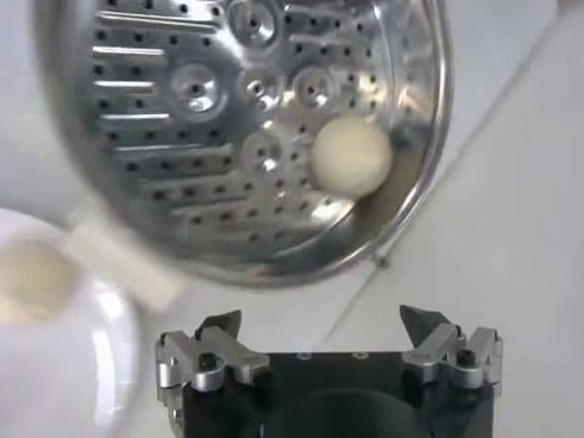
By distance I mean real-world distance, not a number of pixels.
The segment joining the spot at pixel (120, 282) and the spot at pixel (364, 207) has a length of 21 cm.
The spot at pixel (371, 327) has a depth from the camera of 54 cm.
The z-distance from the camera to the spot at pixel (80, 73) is 27 cm.
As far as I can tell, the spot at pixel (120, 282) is 26 cm from the camera.
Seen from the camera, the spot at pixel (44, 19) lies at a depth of 21 cm.
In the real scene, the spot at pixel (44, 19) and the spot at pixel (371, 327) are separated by 48 cm, point to point.
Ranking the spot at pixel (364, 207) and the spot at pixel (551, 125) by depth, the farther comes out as the spot at pixel (551, 125).
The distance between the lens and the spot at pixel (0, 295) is 39 cm.
